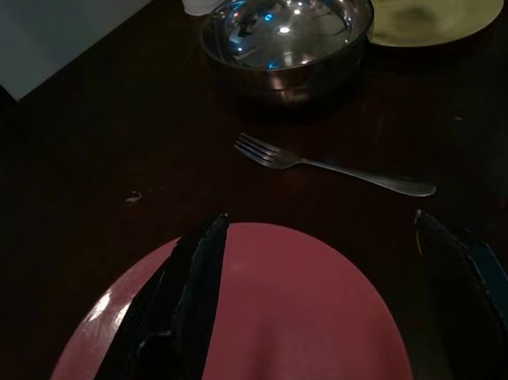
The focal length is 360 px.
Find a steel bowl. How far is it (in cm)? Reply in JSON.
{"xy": [282, 43], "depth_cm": 39.4}
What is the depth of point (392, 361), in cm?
19.5
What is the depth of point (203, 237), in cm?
8.8
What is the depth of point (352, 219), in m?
0.271
